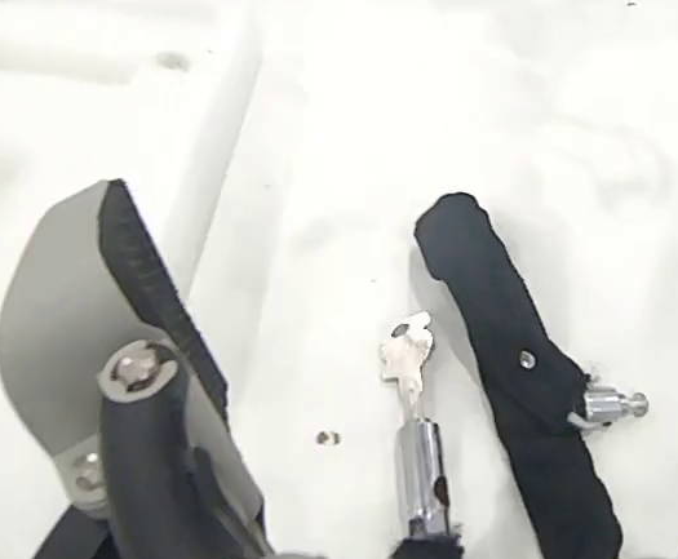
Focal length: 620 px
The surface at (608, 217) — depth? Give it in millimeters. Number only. 318
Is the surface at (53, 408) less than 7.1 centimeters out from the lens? No
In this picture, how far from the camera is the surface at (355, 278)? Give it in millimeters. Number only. 304
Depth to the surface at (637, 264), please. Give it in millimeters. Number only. 303
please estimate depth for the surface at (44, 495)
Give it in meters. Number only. 0.224
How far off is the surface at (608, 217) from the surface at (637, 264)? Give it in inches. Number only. 1.2
